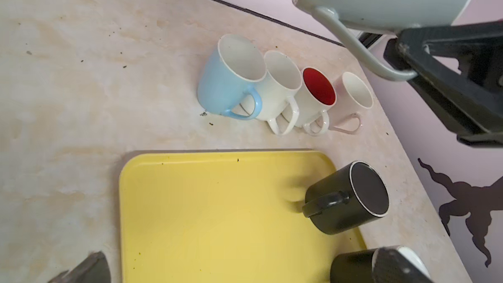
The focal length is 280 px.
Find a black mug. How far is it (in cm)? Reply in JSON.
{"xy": [347, 199], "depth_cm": 39.1}
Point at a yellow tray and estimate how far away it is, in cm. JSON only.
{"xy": [227, 258], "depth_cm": 34.7}
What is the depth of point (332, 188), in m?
0.42
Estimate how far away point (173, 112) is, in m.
0.42
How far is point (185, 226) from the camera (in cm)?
34.1
